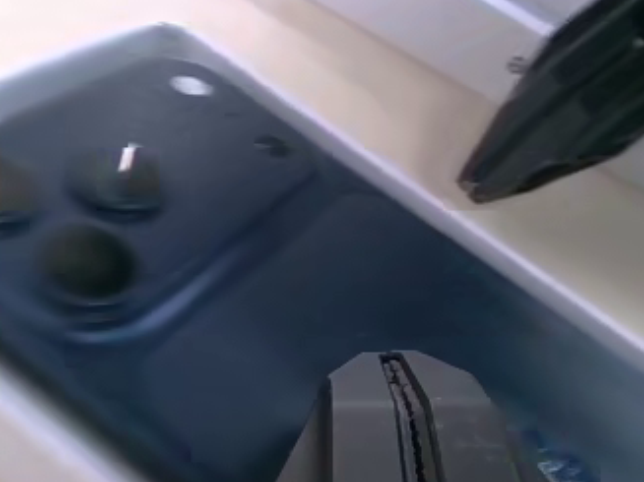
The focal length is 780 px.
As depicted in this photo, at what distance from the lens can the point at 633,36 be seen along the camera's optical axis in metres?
0.186

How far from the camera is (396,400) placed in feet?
0.255

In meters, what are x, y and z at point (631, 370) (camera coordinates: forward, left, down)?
(0.163, -0.066, 0.028)

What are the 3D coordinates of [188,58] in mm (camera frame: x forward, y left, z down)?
(191, 32, -44)

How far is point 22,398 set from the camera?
110 mm

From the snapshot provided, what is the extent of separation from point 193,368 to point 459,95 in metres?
0.182

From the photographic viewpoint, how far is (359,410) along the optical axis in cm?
7.6

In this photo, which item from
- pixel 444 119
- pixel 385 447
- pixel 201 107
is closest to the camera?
pixel 385 447

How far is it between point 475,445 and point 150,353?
0.062 meters

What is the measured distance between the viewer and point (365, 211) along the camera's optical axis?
0.165 m

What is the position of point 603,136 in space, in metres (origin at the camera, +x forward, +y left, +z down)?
(0.182, -0.065, -0.024)

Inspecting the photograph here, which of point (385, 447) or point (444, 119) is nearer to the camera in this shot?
point (385, 447)

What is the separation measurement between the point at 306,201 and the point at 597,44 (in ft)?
0.272

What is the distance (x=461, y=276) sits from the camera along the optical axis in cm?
16.3

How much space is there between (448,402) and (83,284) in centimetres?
6.8

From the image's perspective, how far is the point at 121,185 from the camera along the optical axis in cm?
13.9

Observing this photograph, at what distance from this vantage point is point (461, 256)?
16.8cm

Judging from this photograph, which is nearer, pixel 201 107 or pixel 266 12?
pixel 201 107

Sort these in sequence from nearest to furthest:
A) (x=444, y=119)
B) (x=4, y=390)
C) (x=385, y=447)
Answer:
(x=385, y=447) < (x=4, y=390) < (x=444, y=119)

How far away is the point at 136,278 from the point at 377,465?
0.070 m

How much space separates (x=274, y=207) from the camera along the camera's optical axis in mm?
154

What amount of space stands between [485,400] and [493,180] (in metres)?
0.119

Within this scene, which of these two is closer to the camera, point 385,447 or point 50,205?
point 385,447
